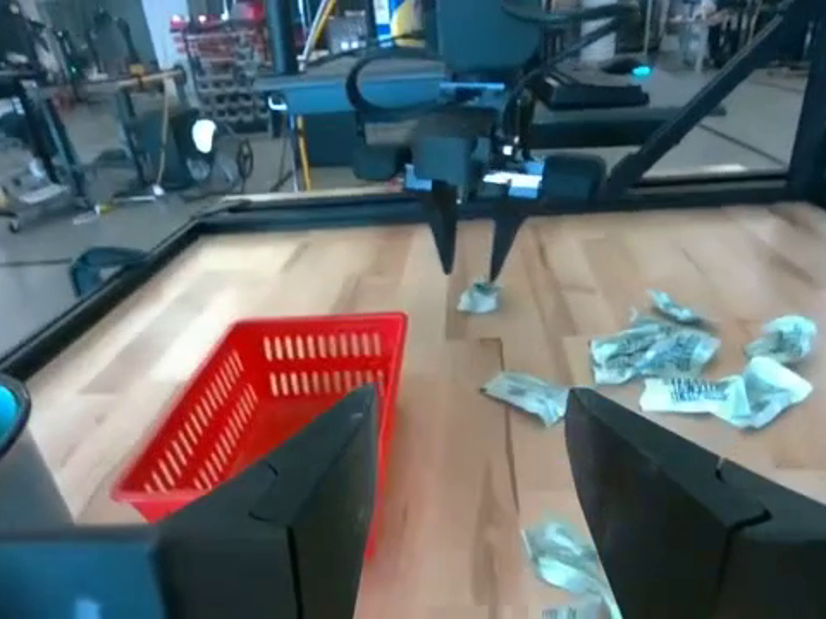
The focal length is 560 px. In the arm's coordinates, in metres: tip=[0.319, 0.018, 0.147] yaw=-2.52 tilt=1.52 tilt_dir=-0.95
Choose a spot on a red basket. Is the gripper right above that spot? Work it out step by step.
Red basket: at (286, 363)
Where the gripper would land: below the image
Gap right in the image ≈ -0.105 m
Gap up in the image ≈ 0.223 m
Image right, in the arm's axes = (cos(yaw), sin(yaw)) = (cos(-2.52), sin(-2.52)) = (-0.813, -0.582)
Image up, in the arm's axes = (-sin(yaw), cos(yaw)) = (0.582, -0.813)
Move = gap right × image right + gap up × image up = -0.105 × (-0.813, -0.582) + 0.223 × (0.582, -0.813) = (0.215, -0.120) m
New position = tip + move = (0.319, 0.018) + (0.215, -0.120) = (0.534, -0.102) m
Length of the move = √(0.215² + (-0.120)²) = 0.246 m
Lined up (within 0.02 m)? 0.246 ≥ 0.02, so no
